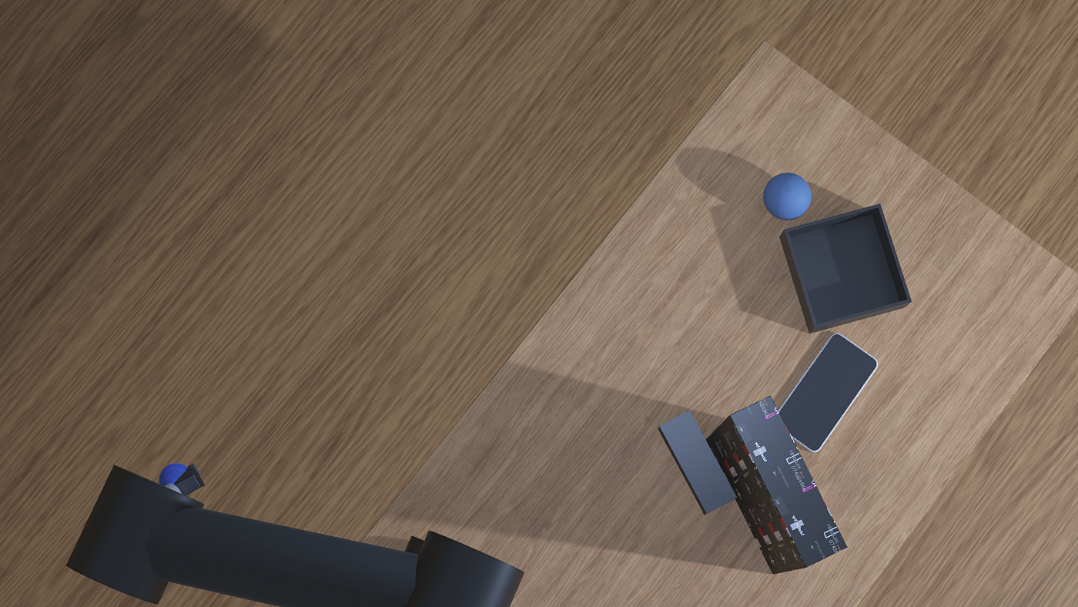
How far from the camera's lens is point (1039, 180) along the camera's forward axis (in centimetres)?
339.3

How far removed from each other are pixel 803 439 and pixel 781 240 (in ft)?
0.93

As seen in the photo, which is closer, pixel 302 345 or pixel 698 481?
pixel 698 481

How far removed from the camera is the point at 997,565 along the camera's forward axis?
128.03 inches

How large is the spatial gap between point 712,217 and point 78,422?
1.47 metres

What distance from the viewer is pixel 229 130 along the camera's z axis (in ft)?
11.15

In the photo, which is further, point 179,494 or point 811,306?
point 811,306

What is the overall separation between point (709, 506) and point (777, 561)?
127mm

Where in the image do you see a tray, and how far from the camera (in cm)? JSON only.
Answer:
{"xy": [845, 268], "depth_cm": 240.2}

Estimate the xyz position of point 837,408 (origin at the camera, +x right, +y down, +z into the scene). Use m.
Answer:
(0.413, 0.146, 2.360)

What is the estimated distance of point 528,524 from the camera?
233.5cm

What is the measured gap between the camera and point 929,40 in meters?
3.45

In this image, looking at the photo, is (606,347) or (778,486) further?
(606,347)

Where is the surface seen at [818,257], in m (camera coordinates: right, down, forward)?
(0.394, -0.065, 2.405)

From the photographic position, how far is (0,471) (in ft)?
10.73

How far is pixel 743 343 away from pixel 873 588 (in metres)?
1.05

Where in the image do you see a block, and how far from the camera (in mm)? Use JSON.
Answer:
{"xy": [697, 462], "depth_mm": 2321}

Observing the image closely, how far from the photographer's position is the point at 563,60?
11.259ft

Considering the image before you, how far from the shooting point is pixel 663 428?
2330mm
